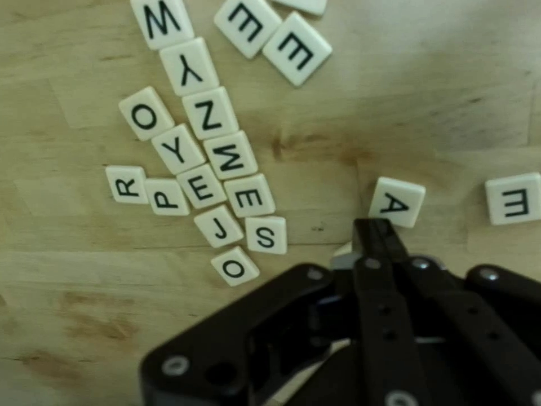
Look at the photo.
Estimate the distance that separates the point at <208, 84> and the block at <398, 202>.
=> 8.8 cm
Estimate the distance that separates the point at <398, 361> and the point at <87, 82>.
=> 16.8 cm
Estimate the distance that separates the point at <306, 276> and the point at <236, 30>.
=> 9.0 cm
Estimate the distance that separates the point at <253, 175> and the point at <301, 172>.
=> 2.1 cm
How far is the block at <398, 202> from me, looking through this camera?
=> 16.6 cm
Is the point at <208, 84> further back in the scene than the point at <398, 361>?
=> yes
